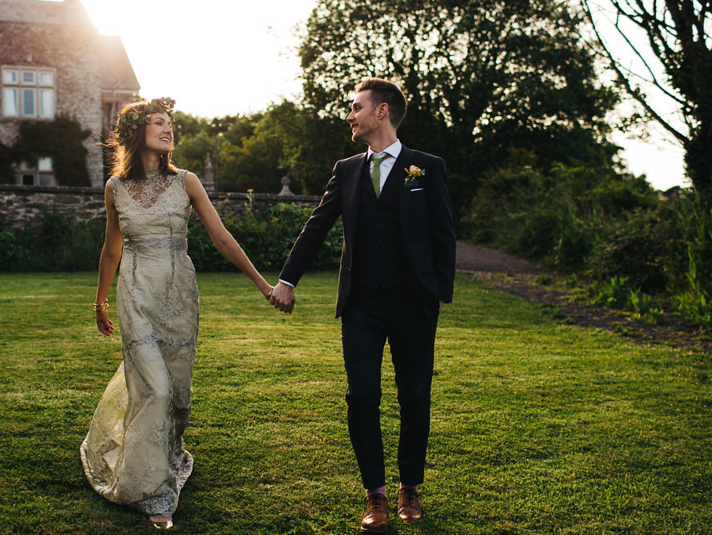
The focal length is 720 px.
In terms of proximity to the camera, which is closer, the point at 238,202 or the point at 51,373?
the point at 51,373

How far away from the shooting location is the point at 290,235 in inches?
689

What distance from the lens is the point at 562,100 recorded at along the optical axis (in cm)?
3221

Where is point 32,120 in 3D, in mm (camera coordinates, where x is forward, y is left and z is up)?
(24134, 11208, 5070)

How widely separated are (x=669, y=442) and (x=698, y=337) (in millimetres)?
4665

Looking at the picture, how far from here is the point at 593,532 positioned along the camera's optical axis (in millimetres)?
3544

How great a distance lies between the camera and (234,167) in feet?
224

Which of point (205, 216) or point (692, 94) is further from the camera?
point (692, 94)

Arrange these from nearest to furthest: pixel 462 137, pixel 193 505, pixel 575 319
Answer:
pixel 193 505, pixel 575 319, pixel 462 137

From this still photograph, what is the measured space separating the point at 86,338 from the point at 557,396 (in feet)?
15.9

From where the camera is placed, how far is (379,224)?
3544 mm

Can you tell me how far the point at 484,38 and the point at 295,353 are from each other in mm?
28232

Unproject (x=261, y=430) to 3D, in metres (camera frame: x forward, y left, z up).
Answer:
(4.76, 0.62, -1.07)

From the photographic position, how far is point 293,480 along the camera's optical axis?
397 centimetres

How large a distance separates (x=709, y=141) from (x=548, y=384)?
974 cm

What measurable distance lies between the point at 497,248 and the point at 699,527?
796 inches

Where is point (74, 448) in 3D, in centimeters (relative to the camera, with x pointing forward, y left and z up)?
(426, 169, -108)

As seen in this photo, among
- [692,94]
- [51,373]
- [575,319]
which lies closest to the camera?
[51,373]

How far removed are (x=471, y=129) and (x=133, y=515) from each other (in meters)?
31.0

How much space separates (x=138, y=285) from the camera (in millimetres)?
3671

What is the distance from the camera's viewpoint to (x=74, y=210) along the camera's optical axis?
1690 cm

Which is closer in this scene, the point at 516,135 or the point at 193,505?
the point at 193,505

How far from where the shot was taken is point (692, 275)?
10.5m
